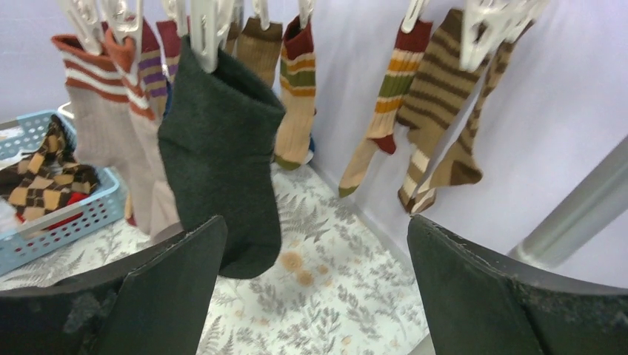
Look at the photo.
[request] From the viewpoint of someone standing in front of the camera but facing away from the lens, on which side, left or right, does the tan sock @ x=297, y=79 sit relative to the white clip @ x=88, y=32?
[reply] right
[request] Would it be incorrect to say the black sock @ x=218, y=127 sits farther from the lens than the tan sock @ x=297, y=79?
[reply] yes
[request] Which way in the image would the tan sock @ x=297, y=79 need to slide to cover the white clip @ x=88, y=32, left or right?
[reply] left
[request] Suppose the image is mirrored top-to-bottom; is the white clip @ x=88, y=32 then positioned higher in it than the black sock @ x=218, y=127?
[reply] no
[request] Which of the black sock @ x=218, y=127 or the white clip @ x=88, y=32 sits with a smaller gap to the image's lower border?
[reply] the black sock
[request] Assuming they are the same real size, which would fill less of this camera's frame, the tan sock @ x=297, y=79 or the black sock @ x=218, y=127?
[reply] the tan sock
